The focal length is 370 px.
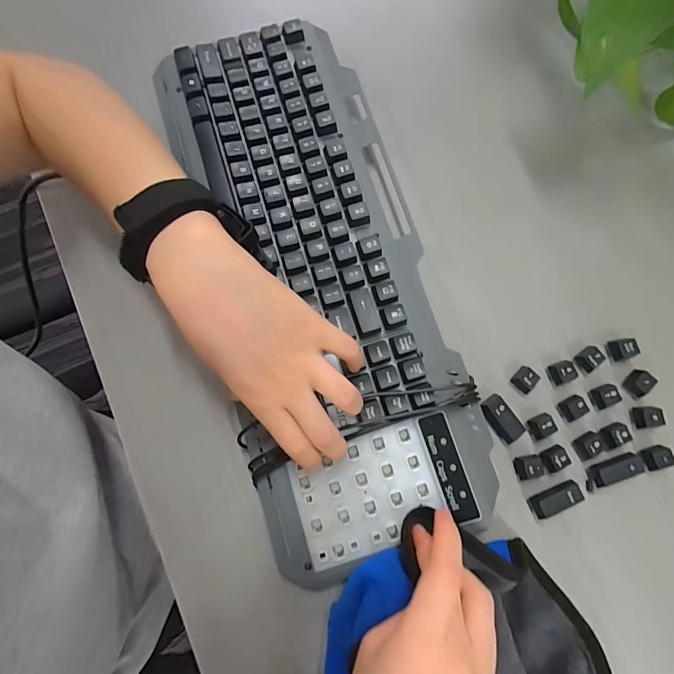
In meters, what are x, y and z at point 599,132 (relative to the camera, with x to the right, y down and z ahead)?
(0.248, -0.193, 0.354)

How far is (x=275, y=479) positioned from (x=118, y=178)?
0.22m

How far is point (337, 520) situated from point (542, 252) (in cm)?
33.3

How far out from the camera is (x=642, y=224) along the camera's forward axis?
344mm

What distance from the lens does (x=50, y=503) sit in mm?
200

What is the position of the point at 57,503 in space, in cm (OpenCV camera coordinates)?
(-15.2, 9.0, 20.3)

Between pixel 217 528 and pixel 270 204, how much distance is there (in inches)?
9.50

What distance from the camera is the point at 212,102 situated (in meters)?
0.31

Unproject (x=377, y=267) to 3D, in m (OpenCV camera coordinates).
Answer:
(0.030, -0.051, 0.278)

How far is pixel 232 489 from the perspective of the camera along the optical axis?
27.0cm

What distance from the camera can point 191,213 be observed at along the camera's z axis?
195 millimetres

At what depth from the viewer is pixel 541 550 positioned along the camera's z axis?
0.865ft

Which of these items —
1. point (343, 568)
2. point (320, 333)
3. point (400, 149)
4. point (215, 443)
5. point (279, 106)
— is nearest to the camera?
point (320, 333)

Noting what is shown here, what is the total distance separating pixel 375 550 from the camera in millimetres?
248

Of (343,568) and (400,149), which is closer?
(343,568)

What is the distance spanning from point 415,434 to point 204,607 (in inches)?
7.38

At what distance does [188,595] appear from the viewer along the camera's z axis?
0.842ft

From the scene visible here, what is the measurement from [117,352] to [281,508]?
0.17 meters

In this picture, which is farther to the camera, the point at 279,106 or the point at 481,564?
the point at 279,106

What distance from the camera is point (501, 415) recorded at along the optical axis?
0.28 m

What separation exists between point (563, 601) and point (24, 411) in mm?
358

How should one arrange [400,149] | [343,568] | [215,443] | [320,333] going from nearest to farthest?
[320,333], [343,568], [215,443], [400,149]

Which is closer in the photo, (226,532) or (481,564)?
(481,564)
